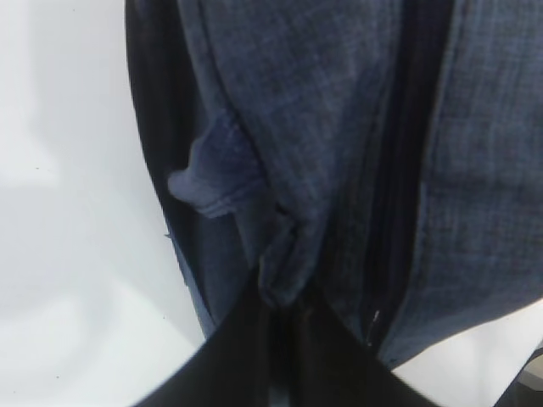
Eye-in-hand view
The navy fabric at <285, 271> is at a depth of 101 mm.
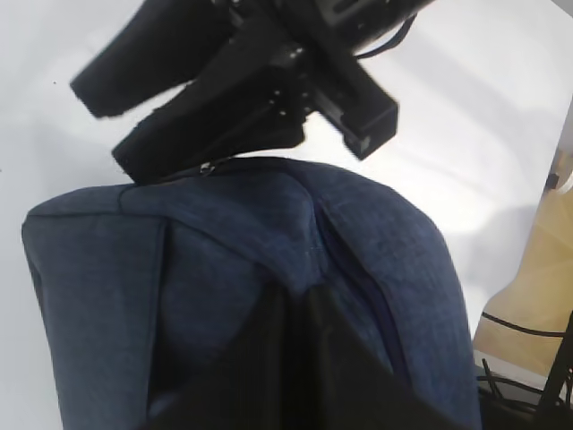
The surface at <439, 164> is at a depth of 499 mm.
